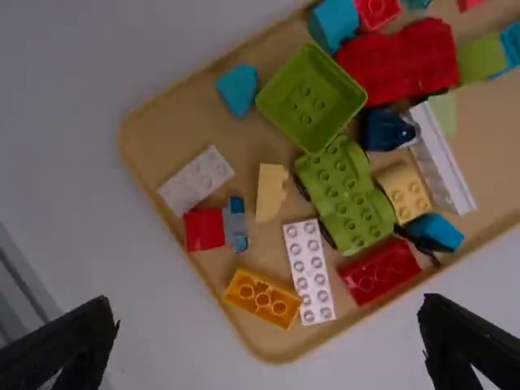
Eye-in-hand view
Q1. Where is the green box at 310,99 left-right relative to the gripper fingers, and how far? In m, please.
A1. right: 0.035 meters

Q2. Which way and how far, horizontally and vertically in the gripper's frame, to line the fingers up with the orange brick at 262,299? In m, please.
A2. left: 0.004 meters / down: 0.128 meters

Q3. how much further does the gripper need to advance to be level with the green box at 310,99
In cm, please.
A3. 19.9 centimeters

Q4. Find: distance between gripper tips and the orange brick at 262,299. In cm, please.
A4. 18.9 centimeters

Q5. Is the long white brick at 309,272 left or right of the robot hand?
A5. right

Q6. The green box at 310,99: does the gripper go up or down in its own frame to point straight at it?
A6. up

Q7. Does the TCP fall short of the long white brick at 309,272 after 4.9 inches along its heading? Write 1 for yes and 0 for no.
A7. 1

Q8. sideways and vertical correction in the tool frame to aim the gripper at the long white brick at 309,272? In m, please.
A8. right: 0.037 meters / down: 0.114 meters

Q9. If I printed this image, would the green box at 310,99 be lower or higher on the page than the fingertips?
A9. higher

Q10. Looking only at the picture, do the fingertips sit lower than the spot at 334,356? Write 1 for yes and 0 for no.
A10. 0

